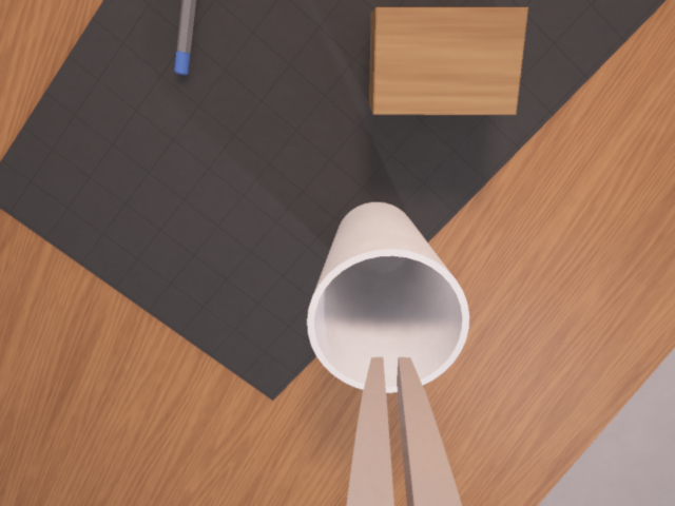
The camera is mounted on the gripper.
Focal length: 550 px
* **depth at the block @ (446, 60) (cm):** 25.9
* **the spot at pixel (281, 93) depth (from camera) (cm):** 32.0
* **depth to the cup @ (385, 300) (cm):** 32.6
